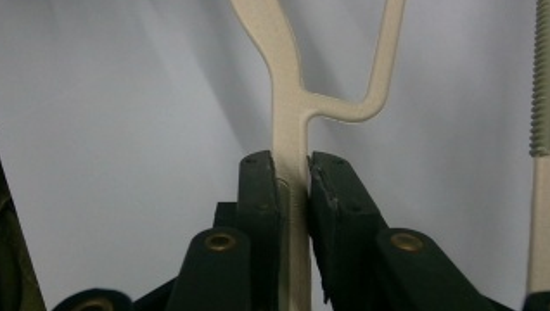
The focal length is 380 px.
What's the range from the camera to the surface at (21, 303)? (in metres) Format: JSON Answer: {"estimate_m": 0.201}
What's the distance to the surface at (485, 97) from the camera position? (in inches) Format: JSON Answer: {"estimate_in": 6.0}
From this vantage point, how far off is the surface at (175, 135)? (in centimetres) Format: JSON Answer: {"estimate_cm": 16.5}
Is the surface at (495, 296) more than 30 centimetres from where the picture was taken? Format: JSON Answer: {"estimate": false}
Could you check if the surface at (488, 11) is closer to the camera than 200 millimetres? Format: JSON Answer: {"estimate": true}
